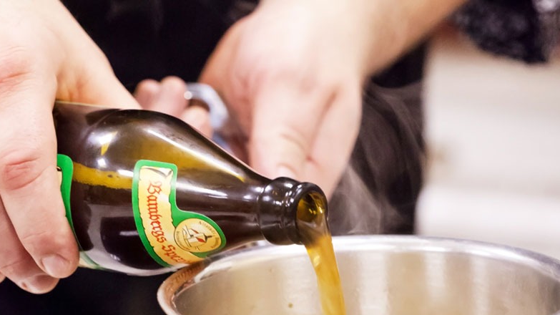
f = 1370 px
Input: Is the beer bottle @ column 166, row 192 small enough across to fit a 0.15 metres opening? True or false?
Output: True.
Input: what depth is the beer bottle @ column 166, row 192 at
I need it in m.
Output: 0.58
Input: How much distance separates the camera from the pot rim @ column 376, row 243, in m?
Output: 0.62
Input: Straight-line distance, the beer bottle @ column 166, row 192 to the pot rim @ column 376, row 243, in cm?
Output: 10
